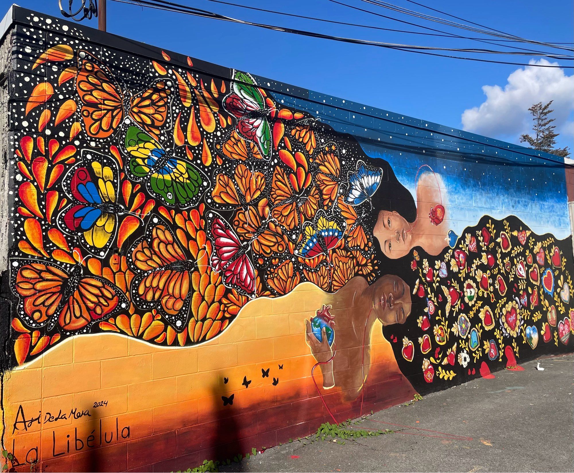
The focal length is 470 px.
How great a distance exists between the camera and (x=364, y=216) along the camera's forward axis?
6461 millimetres

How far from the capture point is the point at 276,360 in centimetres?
532

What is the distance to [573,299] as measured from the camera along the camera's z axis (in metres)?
9.80

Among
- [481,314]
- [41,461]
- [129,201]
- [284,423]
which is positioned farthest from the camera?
[481,314]

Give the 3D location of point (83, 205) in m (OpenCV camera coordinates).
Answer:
(-1.77, -0.27, 4.11)

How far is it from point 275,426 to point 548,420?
3395 millimetres

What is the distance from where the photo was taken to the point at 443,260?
7.55 metres

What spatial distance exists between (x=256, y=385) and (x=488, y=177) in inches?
233

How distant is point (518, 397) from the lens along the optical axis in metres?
6.82

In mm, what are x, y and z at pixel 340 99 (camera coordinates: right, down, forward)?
(721, -1846, 6383)

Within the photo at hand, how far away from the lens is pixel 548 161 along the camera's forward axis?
989 cm

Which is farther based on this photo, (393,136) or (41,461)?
(393,136)

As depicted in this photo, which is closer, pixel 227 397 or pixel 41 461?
pixel 41 461

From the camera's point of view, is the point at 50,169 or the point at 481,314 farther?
the point at 481,314

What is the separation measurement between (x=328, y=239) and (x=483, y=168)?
4063 mm

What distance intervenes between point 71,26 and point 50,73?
0.50 m

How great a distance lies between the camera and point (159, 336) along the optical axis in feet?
14.6

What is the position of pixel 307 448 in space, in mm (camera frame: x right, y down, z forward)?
(218, 2287, 5105)

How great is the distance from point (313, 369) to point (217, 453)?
1506 millimetres

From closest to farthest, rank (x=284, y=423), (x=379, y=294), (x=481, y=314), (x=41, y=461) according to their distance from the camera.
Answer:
(x=41, y=461), (x=284, y=423), (x=379, y=294), (x=481, y=314)

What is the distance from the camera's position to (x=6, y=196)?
3.76 meters

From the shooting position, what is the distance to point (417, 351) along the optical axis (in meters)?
6.95

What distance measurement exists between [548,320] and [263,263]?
6801 mm
